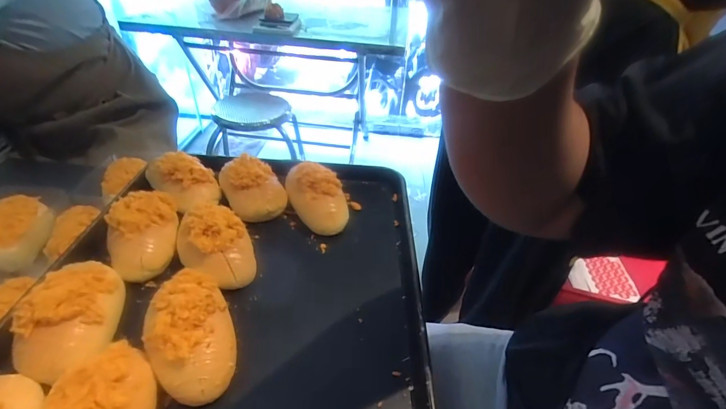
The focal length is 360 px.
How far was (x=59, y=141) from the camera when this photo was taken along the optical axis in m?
0.764

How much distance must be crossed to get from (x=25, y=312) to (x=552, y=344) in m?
0.472

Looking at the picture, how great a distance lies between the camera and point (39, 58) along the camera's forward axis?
26.33 inches

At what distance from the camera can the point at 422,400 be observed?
0.335 m

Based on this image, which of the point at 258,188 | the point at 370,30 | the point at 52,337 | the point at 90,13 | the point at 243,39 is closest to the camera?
the point at 52,337

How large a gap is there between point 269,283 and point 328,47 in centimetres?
143.6

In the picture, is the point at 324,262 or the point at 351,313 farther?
the point at 324,262

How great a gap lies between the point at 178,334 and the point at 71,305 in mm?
105

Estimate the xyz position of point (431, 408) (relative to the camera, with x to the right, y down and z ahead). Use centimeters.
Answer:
(5.8, 17.4, 30.9)

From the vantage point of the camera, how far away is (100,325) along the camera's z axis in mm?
338

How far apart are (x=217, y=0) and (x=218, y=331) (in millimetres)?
2311

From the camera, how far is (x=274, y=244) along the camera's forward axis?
484 millimetres

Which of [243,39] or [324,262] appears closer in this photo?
[324,262]

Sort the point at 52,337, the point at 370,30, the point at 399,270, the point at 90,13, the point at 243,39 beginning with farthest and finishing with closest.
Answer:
1. the point at 243,39
2. the point at 370,30
3. the point at 90,13
4. the point at 399,270
5. the point at 52,337

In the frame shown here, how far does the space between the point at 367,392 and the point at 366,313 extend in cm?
8.5

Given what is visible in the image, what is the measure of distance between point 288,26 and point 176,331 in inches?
57.39

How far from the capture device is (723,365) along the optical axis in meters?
0.196

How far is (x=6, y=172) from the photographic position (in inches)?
26.58

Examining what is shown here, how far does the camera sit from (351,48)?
1585mm

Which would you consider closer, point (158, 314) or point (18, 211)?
point (158, 314)

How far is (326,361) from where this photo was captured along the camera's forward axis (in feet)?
1.192

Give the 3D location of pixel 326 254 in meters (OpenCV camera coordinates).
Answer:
(-0.048, 0.066, 0.475)

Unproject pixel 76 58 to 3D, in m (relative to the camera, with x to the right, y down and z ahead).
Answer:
(-0.585, -0.297, 0.738)
